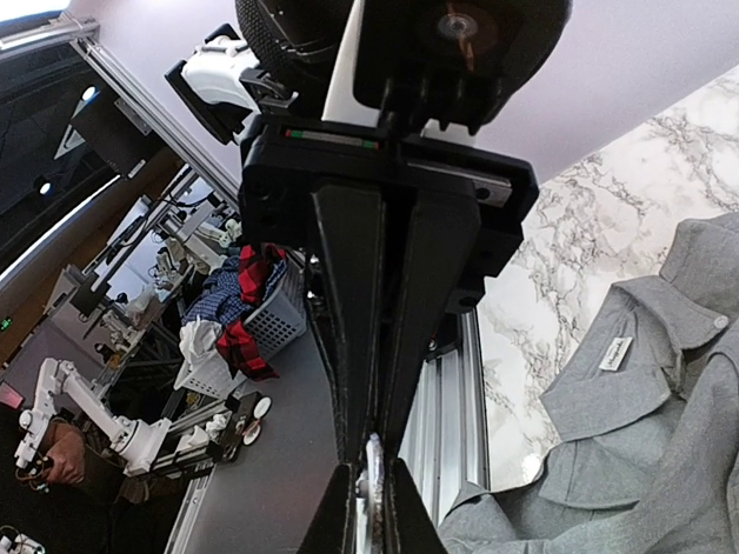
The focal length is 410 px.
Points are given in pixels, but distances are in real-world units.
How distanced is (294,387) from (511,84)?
24.53 inches

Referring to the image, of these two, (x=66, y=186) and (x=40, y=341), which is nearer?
(x=40, y=341)

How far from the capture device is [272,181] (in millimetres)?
118

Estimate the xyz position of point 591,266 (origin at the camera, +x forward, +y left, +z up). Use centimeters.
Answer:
(39.0, -23.6, 1.1)

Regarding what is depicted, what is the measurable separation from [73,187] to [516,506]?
200.76 inches

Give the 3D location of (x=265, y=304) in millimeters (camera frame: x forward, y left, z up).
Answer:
(685, 179, -47)

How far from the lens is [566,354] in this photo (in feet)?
1.118

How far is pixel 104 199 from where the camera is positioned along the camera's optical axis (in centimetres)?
394.5

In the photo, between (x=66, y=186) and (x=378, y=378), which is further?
(x=66, y=186)

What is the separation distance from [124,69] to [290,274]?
50.6 centimetres

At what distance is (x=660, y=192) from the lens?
1.231 feet

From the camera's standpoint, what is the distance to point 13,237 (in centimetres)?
328.1

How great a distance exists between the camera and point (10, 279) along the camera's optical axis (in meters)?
3.191

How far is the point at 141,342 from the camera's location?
9.217 ft

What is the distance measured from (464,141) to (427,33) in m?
0.071

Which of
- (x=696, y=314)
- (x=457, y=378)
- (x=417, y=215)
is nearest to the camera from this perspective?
(x=417, y=215)

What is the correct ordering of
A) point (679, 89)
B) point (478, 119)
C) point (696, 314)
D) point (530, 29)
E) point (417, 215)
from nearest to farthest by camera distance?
1. point (530, 29)
2. point (478, 119)
3. point (417, 215)
4. point (696, 314)
5. point (679, 89)

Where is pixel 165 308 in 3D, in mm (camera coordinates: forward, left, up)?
(3064, 1682, -264)

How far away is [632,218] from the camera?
0.386 metres

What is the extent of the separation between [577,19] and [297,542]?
0.788 meters

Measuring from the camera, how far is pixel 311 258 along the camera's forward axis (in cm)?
13.4

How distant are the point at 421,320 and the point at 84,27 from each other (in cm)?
80.2

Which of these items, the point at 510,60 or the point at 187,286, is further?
the point at 187,286
